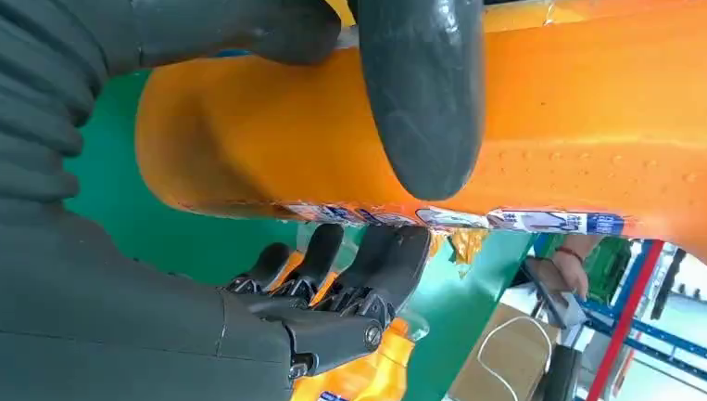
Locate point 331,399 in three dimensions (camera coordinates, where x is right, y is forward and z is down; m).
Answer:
(-0.020, 0.352, 0.177)

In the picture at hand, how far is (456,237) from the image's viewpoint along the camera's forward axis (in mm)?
561

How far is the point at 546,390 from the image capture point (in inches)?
28.21

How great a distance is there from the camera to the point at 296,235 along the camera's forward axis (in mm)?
345

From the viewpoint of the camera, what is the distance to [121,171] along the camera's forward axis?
9.10 inches

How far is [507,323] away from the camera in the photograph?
782 mm

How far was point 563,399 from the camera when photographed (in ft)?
2.288

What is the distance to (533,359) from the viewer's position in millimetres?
727

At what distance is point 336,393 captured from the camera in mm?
355

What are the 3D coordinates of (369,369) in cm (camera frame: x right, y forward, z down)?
(1.5, 37.9, 16.2)

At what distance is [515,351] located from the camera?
0.745 metres
